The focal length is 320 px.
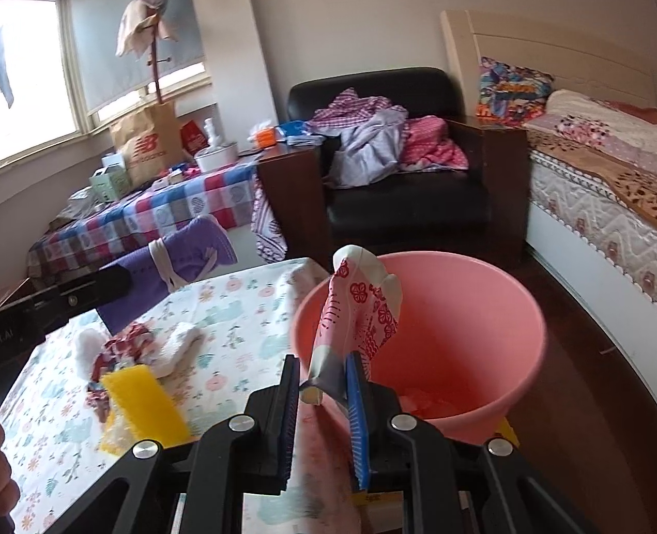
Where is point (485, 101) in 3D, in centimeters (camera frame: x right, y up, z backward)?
(74.4, 79.2, -122.9)

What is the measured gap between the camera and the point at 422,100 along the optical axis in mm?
1282

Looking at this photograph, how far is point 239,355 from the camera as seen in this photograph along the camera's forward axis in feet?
1.03

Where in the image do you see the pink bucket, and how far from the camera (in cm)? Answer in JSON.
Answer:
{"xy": [464, 333], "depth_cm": 33.7}

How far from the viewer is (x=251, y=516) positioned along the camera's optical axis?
163 mm

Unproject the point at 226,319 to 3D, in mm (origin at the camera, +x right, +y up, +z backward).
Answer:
(-126, -64, -374)

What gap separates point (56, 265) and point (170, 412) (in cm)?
146.1

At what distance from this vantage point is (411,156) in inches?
42.67

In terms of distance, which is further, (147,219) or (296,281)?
(147,219)

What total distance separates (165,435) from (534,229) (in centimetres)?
121.6

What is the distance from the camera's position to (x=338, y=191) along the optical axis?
1.05 meters

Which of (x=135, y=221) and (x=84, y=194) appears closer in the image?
(x=135, y=221)

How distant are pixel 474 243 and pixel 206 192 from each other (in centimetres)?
94.5

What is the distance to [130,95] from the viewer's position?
1.49 metres

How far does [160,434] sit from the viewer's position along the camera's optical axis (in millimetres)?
201

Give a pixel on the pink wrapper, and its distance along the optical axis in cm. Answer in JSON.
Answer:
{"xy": [358, 315], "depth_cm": 14.5}

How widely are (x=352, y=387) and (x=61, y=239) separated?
1544mm

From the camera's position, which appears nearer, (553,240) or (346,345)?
(346,345)

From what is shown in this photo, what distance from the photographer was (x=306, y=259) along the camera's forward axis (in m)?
0.43
